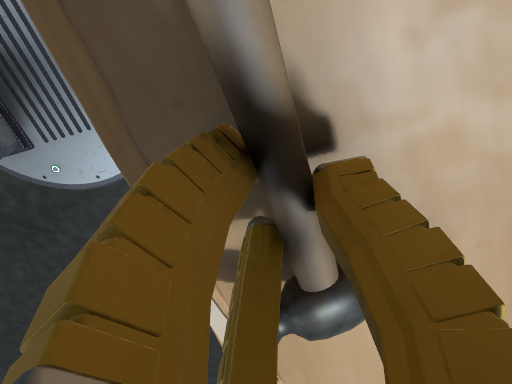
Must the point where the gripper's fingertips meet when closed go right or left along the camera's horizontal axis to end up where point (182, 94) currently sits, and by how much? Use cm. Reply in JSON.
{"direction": "left", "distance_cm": 3.8}

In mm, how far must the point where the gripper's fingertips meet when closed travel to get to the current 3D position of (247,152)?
24

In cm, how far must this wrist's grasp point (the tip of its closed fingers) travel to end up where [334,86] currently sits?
4.9

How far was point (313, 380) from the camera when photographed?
0.251m

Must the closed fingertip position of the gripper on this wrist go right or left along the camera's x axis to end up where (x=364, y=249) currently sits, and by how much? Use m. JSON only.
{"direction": "right", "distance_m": 0.019}

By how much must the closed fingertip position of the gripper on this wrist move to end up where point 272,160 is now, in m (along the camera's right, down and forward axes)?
(-0.003, -0.012, -0.023)

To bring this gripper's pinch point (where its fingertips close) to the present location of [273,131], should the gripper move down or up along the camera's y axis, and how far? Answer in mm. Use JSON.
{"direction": "up", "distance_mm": 20}

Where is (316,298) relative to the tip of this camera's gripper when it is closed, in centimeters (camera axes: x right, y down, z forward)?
(1.8, 4.5, 1.5)

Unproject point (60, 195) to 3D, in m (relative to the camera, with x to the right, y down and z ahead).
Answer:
(-0.656, 0.012, 1.160)

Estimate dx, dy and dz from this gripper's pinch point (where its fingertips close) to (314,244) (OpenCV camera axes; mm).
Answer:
(15, 19, 0)

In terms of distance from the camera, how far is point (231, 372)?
0.325 feet

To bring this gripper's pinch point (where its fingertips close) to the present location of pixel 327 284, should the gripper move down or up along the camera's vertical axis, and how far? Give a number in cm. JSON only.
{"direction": "down", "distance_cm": 3.9}

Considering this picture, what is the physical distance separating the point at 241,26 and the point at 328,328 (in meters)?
0.128

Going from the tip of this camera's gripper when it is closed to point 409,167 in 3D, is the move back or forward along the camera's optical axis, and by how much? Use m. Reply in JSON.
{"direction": "forward", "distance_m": 0.018}

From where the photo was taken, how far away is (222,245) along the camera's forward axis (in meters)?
0.079

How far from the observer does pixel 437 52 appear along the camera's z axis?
0.128 meters

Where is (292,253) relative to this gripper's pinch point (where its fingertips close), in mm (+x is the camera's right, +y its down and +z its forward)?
(6, 23, 3)

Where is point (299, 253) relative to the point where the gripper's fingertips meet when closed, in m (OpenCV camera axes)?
(0.009, 0.023, 0.002)
